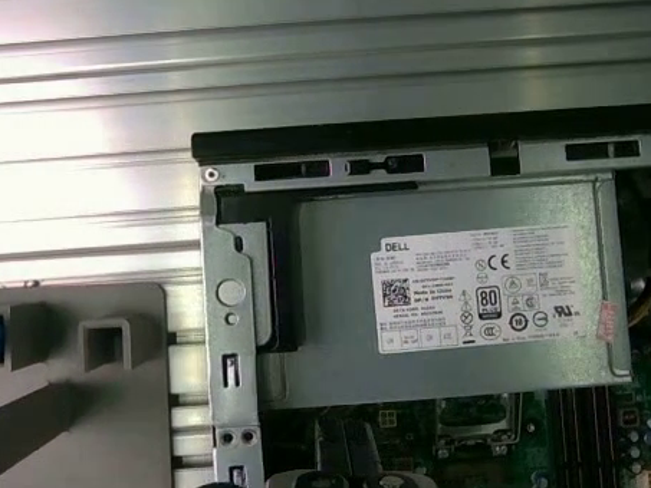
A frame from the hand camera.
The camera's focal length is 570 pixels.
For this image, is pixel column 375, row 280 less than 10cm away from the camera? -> no
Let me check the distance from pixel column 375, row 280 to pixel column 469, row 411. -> Just about 178mm.
